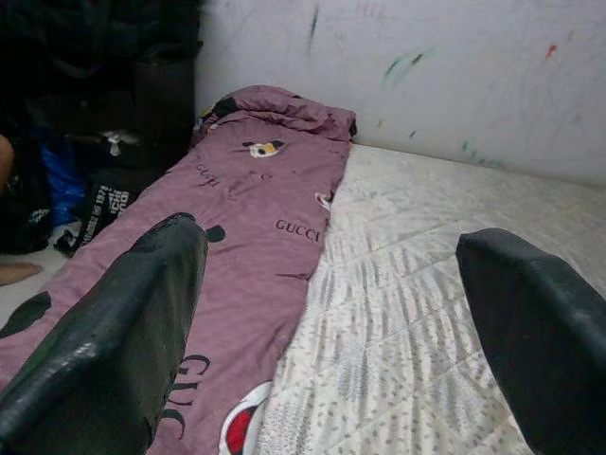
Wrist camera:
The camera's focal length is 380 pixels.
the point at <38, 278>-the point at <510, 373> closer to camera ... the point at <510, 373>
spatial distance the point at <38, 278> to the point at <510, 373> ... 138 cm
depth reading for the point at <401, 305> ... 69 cm
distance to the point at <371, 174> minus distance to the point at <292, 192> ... 22 cm
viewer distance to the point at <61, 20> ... 91 cm
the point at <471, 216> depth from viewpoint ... 102 cm
